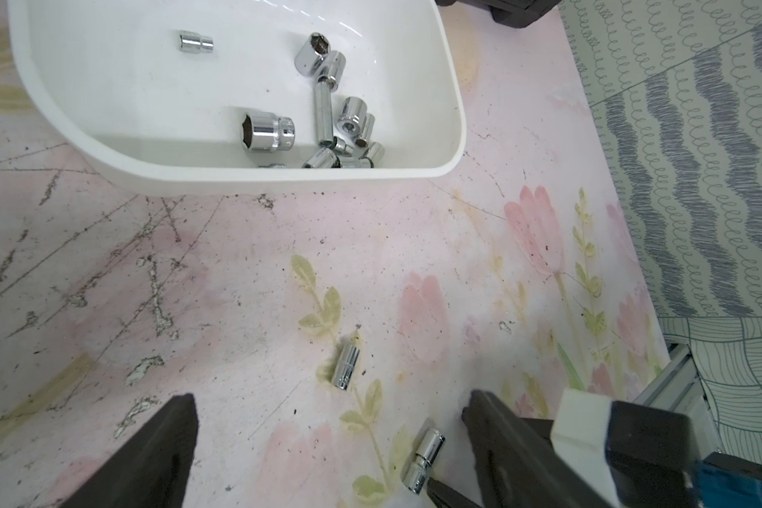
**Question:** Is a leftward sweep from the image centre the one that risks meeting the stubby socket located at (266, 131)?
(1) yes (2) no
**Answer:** 1

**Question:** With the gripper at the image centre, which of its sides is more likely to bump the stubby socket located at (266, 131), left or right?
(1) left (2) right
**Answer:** 1

